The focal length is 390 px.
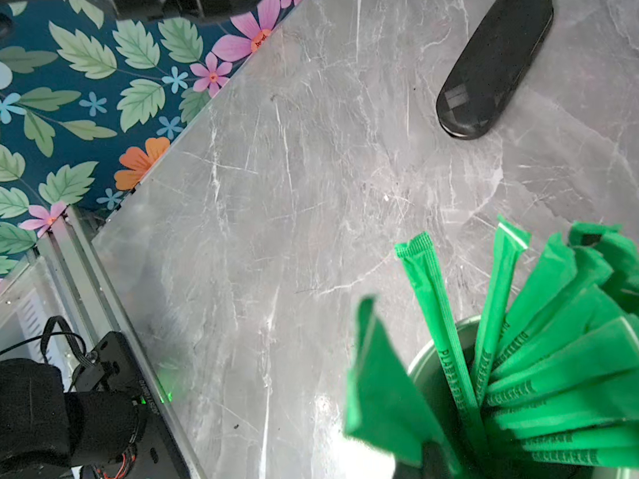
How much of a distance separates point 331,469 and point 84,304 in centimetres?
39.6

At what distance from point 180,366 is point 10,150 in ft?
1.120

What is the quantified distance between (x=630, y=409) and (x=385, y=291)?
0.263 meters

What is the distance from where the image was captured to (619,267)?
0.340 ft

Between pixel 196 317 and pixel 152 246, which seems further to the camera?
pixel 152 246

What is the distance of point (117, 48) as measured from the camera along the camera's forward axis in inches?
22.32

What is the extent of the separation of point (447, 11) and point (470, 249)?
26.8 cm

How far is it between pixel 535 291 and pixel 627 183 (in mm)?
246

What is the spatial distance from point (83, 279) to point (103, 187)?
143mm

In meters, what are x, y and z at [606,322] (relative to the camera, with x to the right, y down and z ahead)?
(0.089, 0.024, 0.103)

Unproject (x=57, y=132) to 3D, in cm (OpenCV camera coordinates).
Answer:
(-32.5, -12.9, 59.6)

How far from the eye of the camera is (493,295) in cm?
15.1

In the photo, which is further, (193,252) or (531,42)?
(193,252)

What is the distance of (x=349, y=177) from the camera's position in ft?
1.402

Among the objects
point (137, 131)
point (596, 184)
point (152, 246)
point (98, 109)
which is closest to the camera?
point (596, 184)

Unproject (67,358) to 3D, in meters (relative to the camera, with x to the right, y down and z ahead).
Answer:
(-0.291, 0.134, 0.549)

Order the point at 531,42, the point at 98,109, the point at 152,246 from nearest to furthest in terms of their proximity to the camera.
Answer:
the point at 531,42 → the point at 152,246 → the point at 98,109

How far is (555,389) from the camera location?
0.144 metres

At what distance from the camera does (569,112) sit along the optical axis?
32.2 centimetres

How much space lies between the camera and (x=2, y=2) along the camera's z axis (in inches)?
5.62

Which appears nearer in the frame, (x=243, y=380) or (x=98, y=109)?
(x=243, y=380)

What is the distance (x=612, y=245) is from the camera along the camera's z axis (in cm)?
10.3

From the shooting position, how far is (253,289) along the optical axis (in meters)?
0.450
